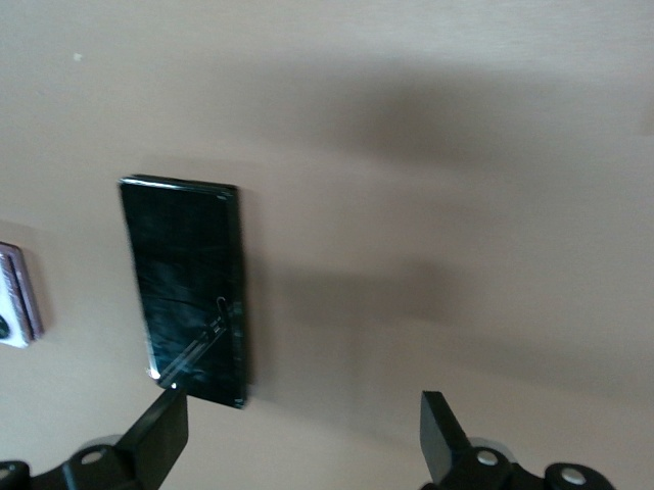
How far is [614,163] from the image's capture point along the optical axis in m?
0.164

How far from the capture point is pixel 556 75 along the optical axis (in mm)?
155

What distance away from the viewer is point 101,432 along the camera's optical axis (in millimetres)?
362

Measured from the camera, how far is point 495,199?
0.599 feet

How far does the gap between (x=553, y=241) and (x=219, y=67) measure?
0.584 feet

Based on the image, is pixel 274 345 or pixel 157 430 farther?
pixel 274 345

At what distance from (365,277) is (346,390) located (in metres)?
0.088

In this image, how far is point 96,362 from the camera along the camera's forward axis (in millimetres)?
318

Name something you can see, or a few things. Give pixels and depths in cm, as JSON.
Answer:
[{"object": "slim phone", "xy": [190, 287], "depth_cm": 24.5}]

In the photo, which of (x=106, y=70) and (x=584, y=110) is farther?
(x=106, y=70)

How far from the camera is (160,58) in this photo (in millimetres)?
193

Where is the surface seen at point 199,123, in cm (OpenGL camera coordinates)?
(-6.7, 6.5, -20.3)

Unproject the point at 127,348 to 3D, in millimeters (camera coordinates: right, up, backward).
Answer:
(-155, -76, -300)

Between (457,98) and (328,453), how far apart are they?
0.842 ft

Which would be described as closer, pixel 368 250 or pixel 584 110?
pixel 584 110

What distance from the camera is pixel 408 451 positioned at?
0.888 ft

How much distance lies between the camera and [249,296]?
247 millimetres

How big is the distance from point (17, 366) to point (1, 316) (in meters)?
0.081
